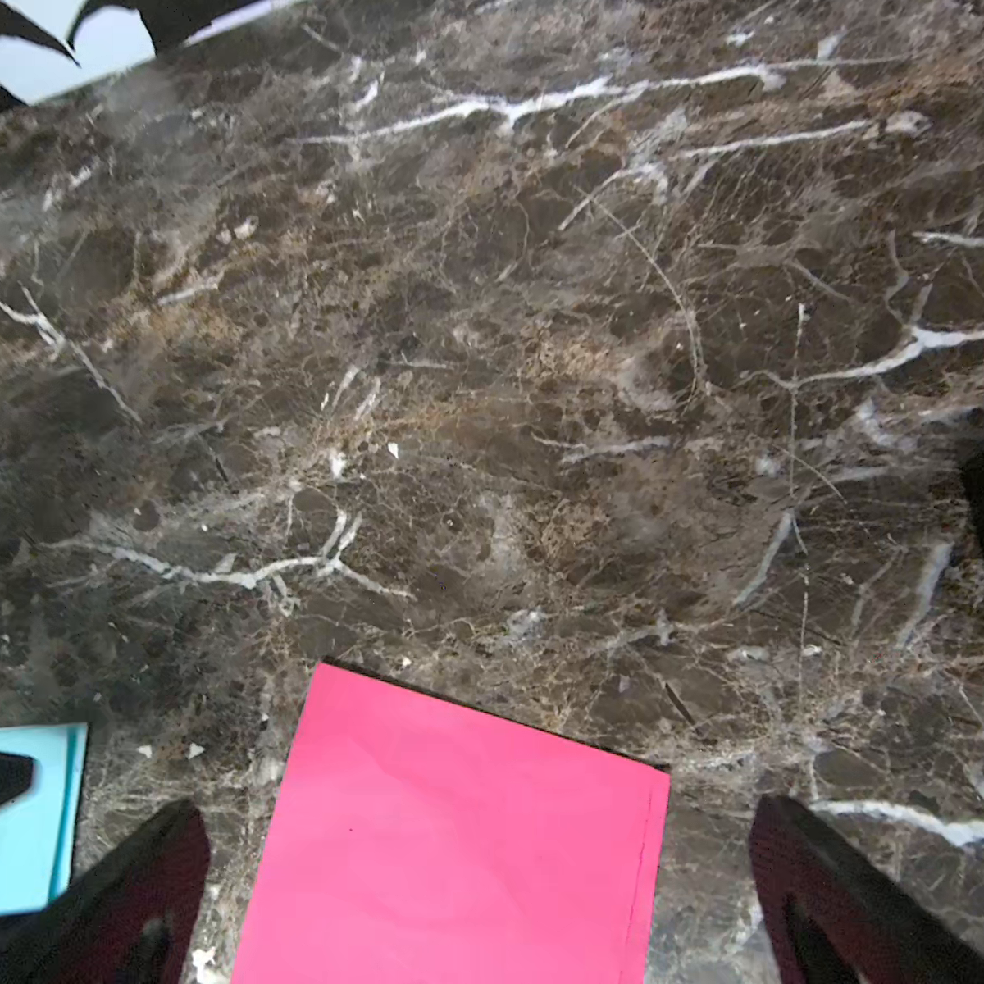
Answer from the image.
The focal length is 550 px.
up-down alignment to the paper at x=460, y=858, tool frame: 5.2 in down.
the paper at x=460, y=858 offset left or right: 0.2 in to the left.
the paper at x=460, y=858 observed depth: 8.8 in.
